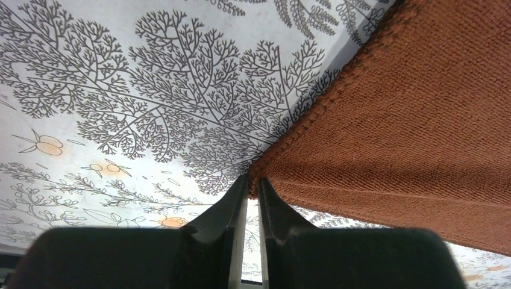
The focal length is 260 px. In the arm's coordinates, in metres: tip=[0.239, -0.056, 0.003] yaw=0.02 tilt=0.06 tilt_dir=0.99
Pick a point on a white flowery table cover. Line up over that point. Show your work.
White flowery table cover: at (155, 88)
Where the gripper would land: (252, 181)
Gap right in the picture ≈ -0.039 m
Gap up in the picture ≈ 0.063 m
Picture right, in the arm's axes = (cos(yaw), sin(yaw)) = (cos(0.02), sin(0.02)) = (1.000, 0.020)
Picture up, in the arm's axes = (-sin(yaw), cos(yaw)) = (-0.020, 1.000)
Move = gap right × picture right + gap up × picture up = -0.039 × (1.000, 0.020) + 0.063 × (-0.020, 1.000) = (-0.040, 0.062) m
New position = tip + move = (0.239, -0.056) + (-0.040, 0.062) = (0.199, 0.006) m
Distance to move = √((-0.040)² + 0.062²) = 0.074 m
Lined up before the move (within 0.02 m)? 0.074 ≥ 0.02, so no
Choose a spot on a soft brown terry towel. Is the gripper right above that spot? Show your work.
Soft brown terry towel: at (391, 158)
Where the gripper would land: (252, 181)
Gap right in the picture ≈ 0.070 m
Gap up in the picture ≈ 0.023 m
Picture right, in the arm's axes = (cos(yaw), sin(yaw)) = (cos(0.02), sin(0.02)) = (1.000, 0.020)
Picture up, in the arm's axes = (-sin(yaw), cos(yaw)) = (-0.020, 1.000)
Move = gap right × picture right + gap up × picture up = 0.070 × (1.000, 0.020) + 0.023 × (-0.020, 1.000) = (0.070, 0.024) m
New position = tip + move = (0.239, -0.056) + (0.070, 0.024) = (0.309, -0.032) m
Distance to move = √(0.070² + 0.024²) = 0.074 m
Lined up (within 0.02 m)? 0.074 ≥ 0.02, so no
